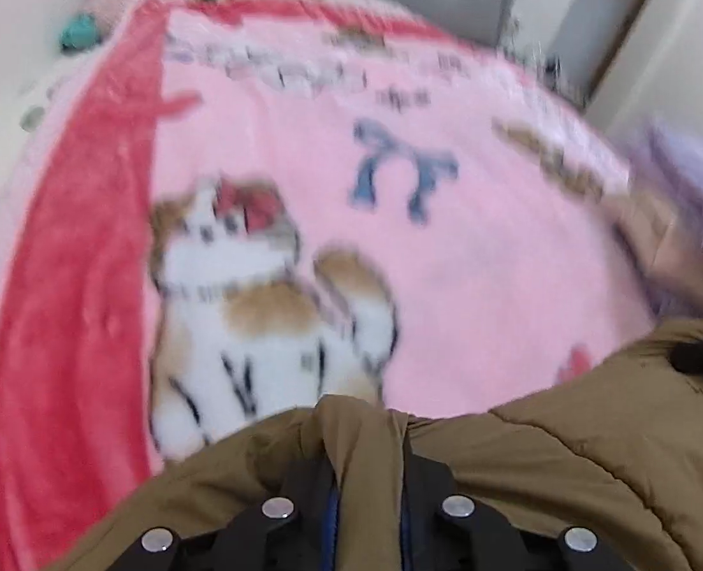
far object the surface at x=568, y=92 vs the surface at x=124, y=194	surface at x=568, y=92
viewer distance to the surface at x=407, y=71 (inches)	28.1
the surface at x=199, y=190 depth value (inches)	12.5
